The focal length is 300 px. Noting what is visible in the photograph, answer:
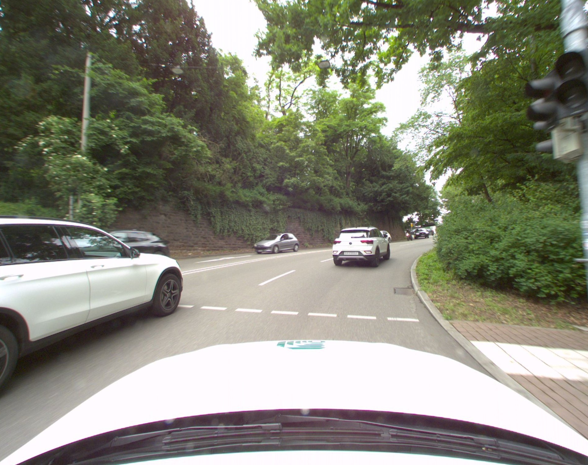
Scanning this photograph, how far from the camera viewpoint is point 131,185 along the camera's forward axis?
1587 centimetres

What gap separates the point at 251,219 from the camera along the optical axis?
24.1 m

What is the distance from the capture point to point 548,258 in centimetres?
573

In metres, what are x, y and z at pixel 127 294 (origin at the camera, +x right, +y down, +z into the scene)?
(-2.40, 0.88, 4.35)

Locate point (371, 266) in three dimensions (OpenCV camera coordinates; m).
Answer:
(2.96, 1.27, 11.33)

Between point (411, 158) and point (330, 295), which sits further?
point (411, 158)

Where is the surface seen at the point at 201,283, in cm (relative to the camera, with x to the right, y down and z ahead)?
(-257, 140, 842)

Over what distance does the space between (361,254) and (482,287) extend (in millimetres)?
4594

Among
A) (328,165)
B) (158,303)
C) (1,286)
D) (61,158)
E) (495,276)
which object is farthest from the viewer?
(328,165)

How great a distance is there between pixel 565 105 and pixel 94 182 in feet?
52.8

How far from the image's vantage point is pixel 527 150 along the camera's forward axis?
12.7m

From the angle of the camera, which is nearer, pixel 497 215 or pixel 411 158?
pixel 497 215

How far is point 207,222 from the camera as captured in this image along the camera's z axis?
20848 millimetres

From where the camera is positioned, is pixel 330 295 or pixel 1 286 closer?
pixel 1 286

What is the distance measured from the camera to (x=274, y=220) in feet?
86.4

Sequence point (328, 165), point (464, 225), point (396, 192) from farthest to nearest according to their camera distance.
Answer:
1. point (396, 192)
2. point (328, 165)
3. point (464, 225)

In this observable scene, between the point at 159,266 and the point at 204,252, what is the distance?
14741 millimetres

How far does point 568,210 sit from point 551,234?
174 cm

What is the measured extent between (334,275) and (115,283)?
6.69 metres

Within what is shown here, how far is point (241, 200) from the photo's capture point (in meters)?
22.9

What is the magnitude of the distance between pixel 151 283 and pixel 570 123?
587cm

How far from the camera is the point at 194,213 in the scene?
19.9 m

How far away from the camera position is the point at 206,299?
645cm
